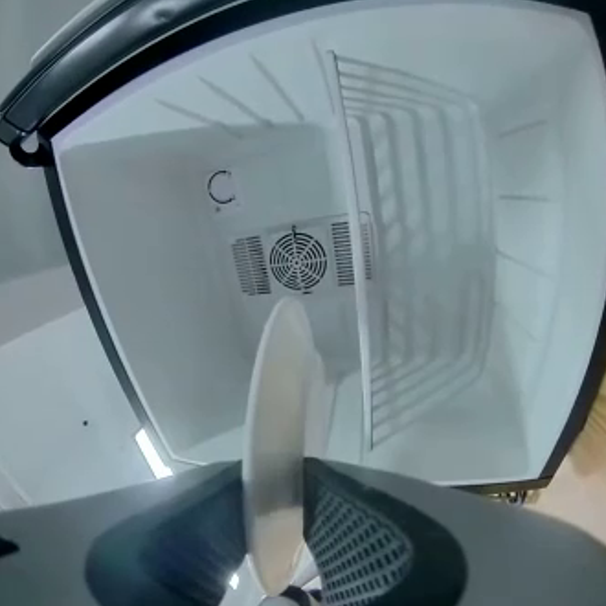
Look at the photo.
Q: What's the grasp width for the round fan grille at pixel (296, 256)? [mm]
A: 80 mm
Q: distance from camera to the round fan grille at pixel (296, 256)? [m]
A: 0.363 m
